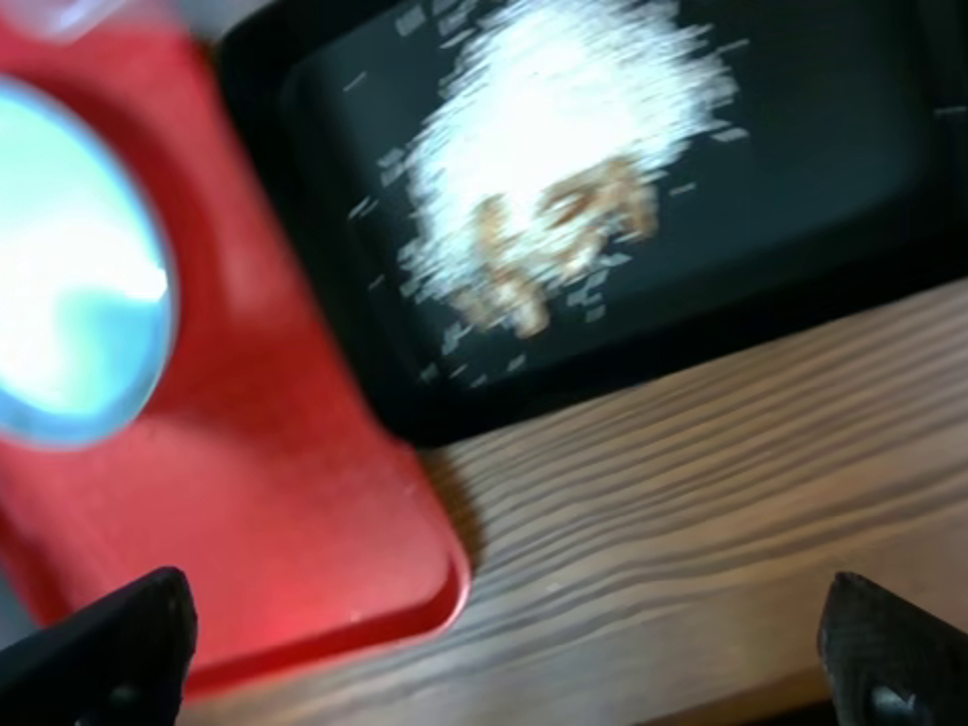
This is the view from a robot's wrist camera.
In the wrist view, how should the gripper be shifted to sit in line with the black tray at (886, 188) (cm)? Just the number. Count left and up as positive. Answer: [-14.8, +2.7]
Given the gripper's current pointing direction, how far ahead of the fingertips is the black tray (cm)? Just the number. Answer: 18.9
